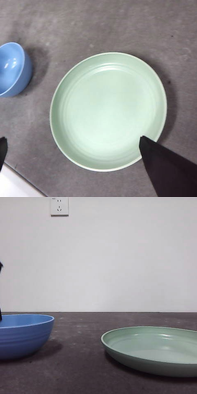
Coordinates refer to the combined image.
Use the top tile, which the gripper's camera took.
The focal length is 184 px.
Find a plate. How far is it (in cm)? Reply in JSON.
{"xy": [107, 109], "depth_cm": 32.1}
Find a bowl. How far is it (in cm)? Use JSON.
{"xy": [6, 69], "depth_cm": 48.5}
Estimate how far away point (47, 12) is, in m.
0.502
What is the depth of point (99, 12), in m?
0.408
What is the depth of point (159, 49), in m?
0.315
